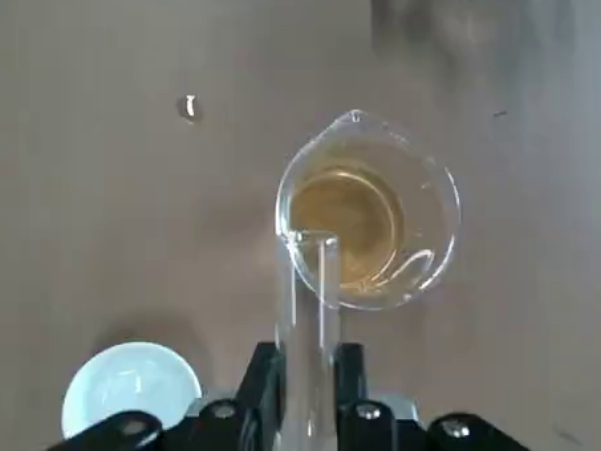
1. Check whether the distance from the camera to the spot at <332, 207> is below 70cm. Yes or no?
Yes
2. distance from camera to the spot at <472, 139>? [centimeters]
It's about 32.2cm away.
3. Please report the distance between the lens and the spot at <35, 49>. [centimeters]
30.0cm.
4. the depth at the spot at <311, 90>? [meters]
Roughly 0.314m.
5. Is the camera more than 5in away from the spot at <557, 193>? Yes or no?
Yes
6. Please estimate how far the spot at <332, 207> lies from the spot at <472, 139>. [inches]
About 4.2in.
